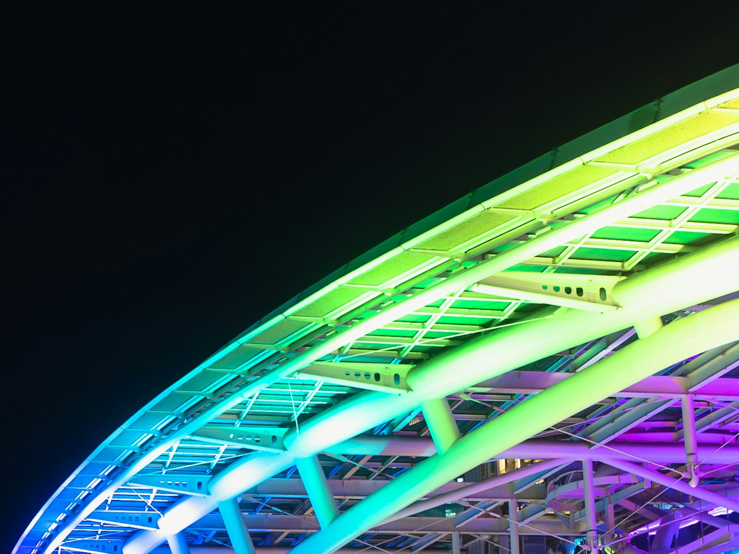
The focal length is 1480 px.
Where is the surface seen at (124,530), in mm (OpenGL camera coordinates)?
(-8041, -8355, -47840)

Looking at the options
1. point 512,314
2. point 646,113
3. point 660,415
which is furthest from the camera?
point 660,415

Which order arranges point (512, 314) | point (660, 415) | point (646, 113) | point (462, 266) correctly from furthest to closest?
point (660, 415) > point (512, 314) > point (462, 266) > point (646, 113)

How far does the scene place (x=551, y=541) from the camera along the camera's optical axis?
51.7m

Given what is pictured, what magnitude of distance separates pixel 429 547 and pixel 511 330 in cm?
2493

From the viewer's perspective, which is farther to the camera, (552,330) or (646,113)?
(552,330)

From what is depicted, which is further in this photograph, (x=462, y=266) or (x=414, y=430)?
(x=414, y=430)

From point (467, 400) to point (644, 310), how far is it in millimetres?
9969

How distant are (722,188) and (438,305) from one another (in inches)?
221

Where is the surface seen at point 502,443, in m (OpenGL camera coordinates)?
(2.63, -3.35, -30.01)

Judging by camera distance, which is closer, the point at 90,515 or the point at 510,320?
the point at 510,320

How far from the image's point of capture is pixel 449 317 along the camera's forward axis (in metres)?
28.7

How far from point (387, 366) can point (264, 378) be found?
102 inches

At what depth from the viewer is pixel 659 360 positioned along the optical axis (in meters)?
26.7

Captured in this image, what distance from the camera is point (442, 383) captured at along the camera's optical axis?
93.0 feet

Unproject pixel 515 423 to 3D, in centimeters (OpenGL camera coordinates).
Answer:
(284, -292, -2963)

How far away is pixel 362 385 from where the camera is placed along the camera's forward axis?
2965 cm

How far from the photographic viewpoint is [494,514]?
45856 mm

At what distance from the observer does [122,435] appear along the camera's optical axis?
3430cm

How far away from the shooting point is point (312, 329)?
27674 millimetres

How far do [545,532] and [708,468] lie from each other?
6182 mm

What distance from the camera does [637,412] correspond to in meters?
35.9

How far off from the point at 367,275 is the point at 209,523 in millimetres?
23310
